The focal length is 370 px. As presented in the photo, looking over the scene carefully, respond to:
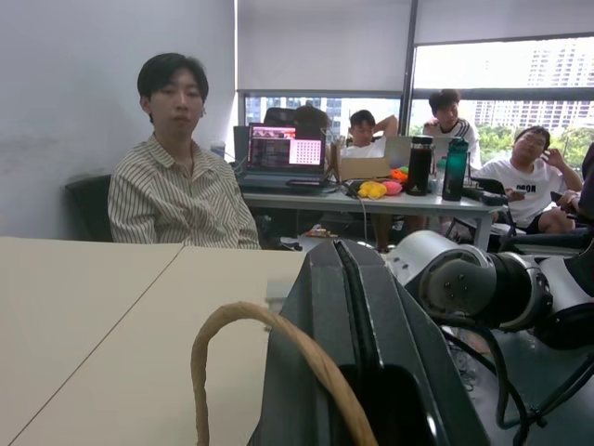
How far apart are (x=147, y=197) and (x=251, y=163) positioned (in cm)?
57.4

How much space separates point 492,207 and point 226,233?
0.779 metres

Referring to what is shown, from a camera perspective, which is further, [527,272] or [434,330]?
[527,272]

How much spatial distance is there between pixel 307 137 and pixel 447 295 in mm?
1179

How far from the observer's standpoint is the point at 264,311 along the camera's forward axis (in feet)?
0.229

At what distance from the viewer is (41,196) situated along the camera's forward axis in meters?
0.947

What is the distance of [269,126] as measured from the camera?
140.6 cm

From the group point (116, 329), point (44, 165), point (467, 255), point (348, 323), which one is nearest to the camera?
point (348, 323)

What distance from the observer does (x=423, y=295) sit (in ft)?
0.974

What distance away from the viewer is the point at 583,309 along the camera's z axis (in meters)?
0.298

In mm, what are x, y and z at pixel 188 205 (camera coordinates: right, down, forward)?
(-284, -52, 978)

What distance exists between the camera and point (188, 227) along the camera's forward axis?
3.252 ft

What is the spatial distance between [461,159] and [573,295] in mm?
876

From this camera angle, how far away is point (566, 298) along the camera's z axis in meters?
0.310

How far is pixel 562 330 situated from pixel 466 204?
2.817 ft

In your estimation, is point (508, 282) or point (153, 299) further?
point (153, 299)

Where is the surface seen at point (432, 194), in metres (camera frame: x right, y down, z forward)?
(0.464, -0.103, 1.234)

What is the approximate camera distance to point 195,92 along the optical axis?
0.961 m

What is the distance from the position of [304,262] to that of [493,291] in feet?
0.925

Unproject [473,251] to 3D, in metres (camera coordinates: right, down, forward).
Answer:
(0.149, 0.022, 0.304)

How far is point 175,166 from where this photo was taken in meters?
0.961

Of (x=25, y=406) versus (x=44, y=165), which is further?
(x=44, y=165)

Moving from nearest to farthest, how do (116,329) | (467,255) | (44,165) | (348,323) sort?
(348,323) → (467,255) → (116,329) → (44,165)
